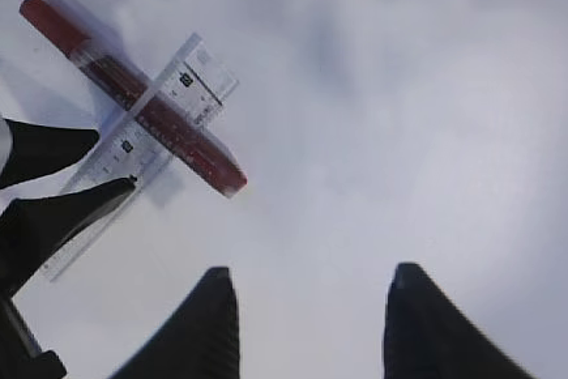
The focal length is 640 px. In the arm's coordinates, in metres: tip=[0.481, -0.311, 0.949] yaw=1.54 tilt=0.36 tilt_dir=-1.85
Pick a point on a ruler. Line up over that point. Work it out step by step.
Ruler: at (199, 85)
Spot straight below the gripper: (429, 92)
Gap right in the picture ≈ -0.103 m
Gap up in the picture ≈ -0.005 m
Picture right, in the arm's axes = (cos(yaw), sin(yaw)) = (cos(1.54), sin(1.54)) = (0.031, 1.000)
Picture up, in the arm's axes = (-sin(yaw), cos(yaw)) = (-1.000, 0.031)
Move = gap right × picture right + gap up × picture up = -0.103 × (0.031, 1.000) + (-0.005) × (-1.000, 0.031) = (0.002, -0.103) m
Goal = tip + move = (0.481, -0.311) + (0.002, -0.103) = (0.483, -0.414) m
Length of the move = √(0.002² + (-0.103)²) = 0.103 m
Lined up already (within 0.02 m)? 0.103 ≥ 0.02, so no
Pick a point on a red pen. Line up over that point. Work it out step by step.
Red pen: at (92, 59)
Spot straight below the gripper: (429, 92)
Gap right in the picture ≈ -0.152 m
Gap up in the picture ≈ 0.005 m
Picture right, in the arm's axes = (cos(yaw), sin(yaw)) = (cos(1.54), sin(1.54)) = (0.031, 1.000)
Picture up, in the arm's axes = (-sin(yaw), cos(yaw)) = (-1.000, 0.031)
Move = gap right × picture right + gap up × picture up = -0.152 × (0.031, 1.000) + 0.005 × (-1.000, 0.031) = (-0.010, -0.152) m
Goal = tip + move = (0.481, -0.311) + (-0.010, -0.152) = (0.471, -0.463) m
Length of the move = √((-0.010)² + (-0.152)²) = 0.152 m
Lined up already (within 0.02 m)? 0.152 ≥ 0.02, so no
